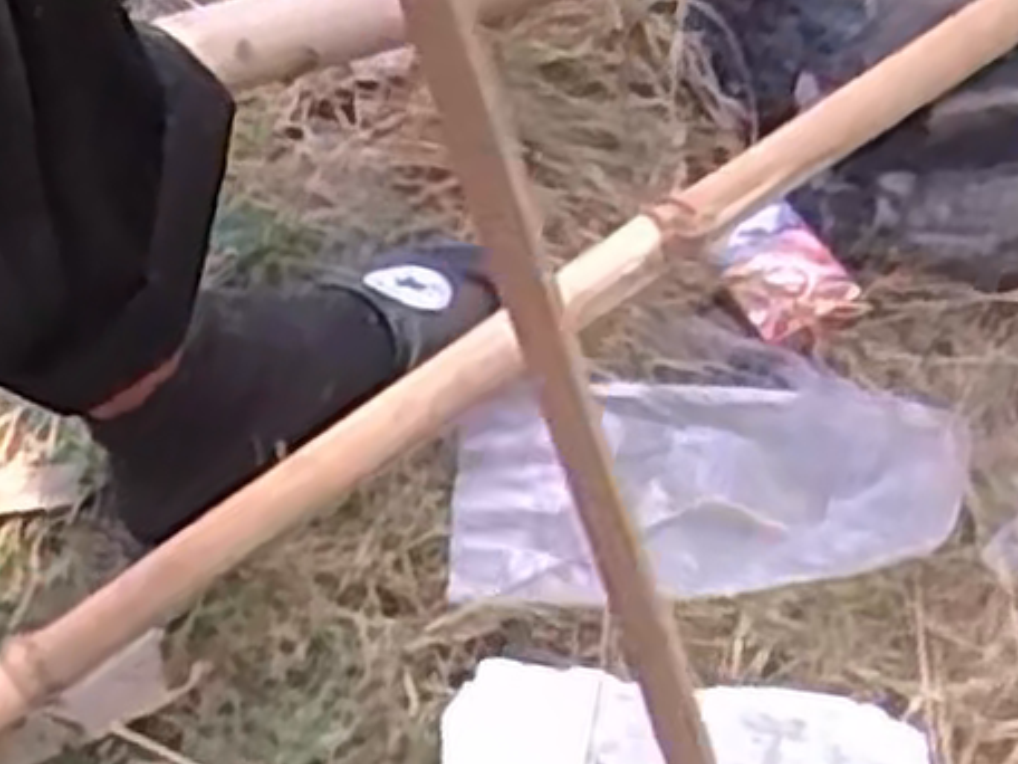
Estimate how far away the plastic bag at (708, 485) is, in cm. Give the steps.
Endpoints: (448, 515), (968, 459)
Real span: about 22.4 cm
Span in pixels = sqrt((968 - 448)^2 + (515 - 459)^2) = 523 px
Focal length: about 1680 px
Distance = focal length * real span / span in pixels = 1680 * 22.4 / 523 = 72.0 cm
